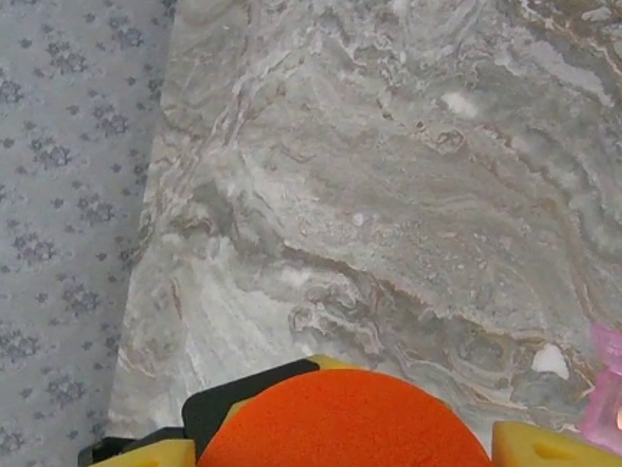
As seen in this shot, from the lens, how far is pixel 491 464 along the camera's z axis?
0.074 metres

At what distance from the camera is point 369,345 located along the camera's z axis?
1.352ft

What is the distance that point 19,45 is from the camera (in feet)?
2.157

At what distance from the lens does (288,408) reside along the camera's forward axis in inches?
3.12

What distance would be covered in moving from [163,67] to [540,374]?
647 millimetres

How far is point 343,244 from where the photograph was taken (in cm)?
44.5

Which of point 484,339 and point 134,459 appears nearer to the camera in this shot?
point 134,459

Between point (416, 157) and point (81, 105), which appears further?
point (81, 105)

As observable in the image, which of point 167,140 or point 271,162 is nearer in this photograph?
point 271,162

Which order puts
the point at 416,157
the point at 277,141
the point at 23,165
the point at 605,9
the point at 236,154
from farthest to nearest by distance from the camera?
the point at 23,165, the point at 236,154, the point at 277,141, the point at 416,157, the point at 605,9

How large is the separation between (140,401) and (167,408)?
0.193 feet

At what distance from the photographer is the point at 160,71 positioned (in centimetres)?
77.7

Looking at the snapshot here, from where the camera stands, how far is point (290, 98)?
520 millimetres

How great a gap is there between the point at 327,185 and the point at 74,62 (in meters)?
0.415

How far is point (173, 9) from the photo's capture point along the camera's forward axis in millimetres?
782

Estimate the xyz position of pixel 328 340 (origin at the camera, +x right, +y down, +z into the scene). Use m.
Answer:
(0.014, 0.085, 0.442)

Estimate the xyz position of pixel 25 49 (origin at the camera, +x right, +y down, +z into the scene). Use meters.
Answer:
(-0.329, -0.211, 0.661)

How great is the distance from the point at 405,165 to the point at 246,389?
0.950 ft

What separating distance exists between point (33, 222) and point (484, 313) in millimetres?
551

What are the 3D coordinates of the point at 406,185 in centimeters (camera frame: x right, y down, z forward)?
(7.0, -3.5, 40.8)

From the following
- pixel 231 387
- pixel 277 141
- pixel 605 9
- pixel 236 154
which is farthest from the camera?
pixel 236 154

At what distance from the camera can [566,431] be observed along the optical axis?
30.2 centimetres
